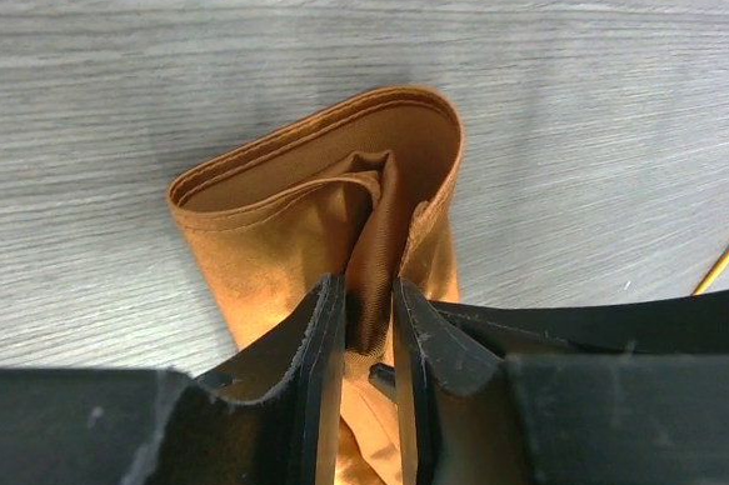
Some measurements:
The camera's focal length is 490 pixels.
### In 3D, how far are the fingertips from the cloth located at (344,191)?
~3.1 centimetres

